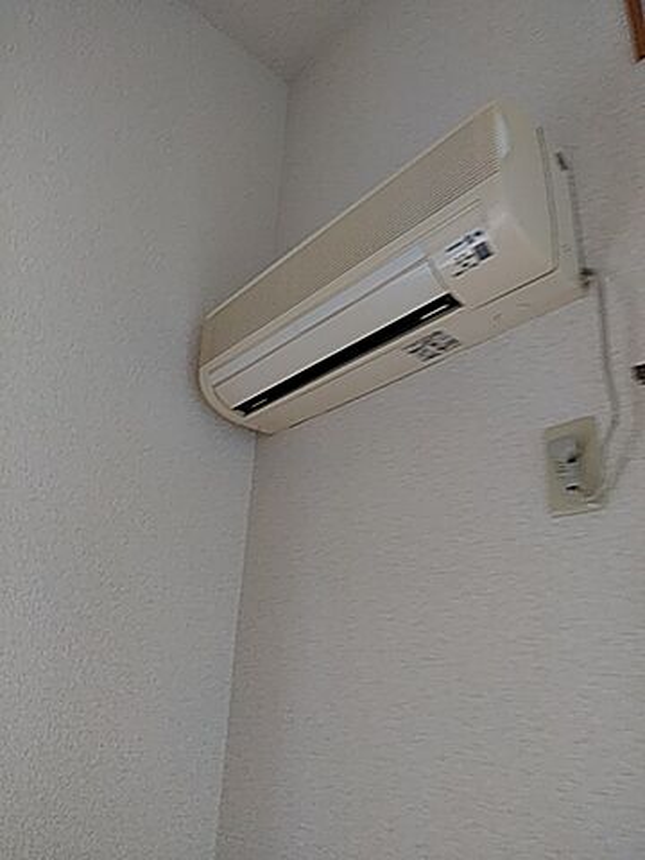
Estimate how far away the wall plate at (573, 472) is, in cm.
85.8
